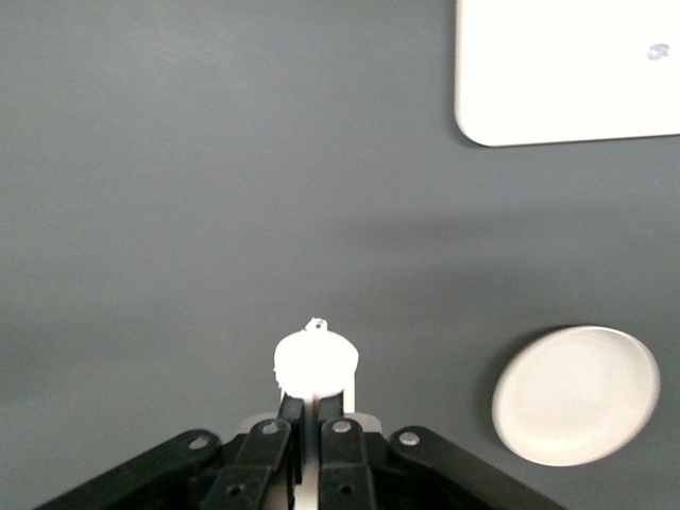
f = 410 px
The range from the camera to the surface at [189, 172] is 41.1 centimeters.
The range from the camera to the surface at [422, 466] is 10.0 centimeters.
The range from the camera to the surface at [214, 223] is 42.8 centimeters.
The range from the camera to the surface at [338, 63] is 38.7 centimeters.
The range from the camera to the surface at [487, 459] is 54.4 centimeters.
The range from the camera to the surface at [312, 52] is 38.3 centimeters.
